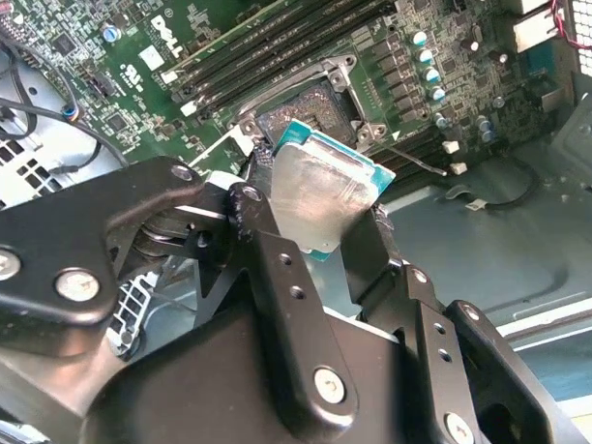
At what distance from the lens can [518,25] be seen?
0.219m

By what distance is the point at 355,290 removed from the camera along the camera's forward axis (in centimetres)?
13.5

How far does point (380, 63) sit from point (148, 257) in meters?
0.214

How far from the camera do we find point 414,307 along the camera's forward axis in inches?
3.96

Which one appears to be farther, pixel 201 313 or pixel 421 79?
pixel 421 79

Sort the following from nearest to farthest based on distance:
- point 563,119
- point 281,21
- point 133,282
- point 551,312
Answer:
point 551,312, point 281,21, point 563,119, point 133,282

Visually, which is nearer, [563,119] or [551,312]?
[551,312]

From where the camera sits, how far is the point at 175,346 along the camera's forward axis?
0.207ft

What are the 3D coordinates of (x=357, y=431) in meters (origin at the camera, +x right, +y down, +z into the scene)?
(0.010, 0.035, 0.064)

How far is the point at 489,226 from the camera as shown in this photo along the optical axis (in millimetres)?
257

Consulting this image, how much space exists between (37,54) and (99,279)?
26.3cm

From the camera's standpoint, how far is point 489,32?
246 mm

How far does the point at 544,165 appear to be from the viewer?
0.261 meters

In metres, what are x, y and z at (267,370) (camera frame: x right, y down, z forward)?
(-0.005, 0.026, 0.067)

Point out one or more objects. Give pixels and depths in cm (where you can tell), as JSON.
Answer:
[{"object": "thin wire lever", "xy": [417, 162]}, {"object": "cpu", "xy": [319, 195], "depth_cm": 14.6}]

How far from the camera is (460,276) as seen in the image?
241mm

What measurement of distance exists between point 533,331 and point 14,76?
352 mm

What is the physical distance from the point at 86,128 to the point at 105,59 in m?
0.052
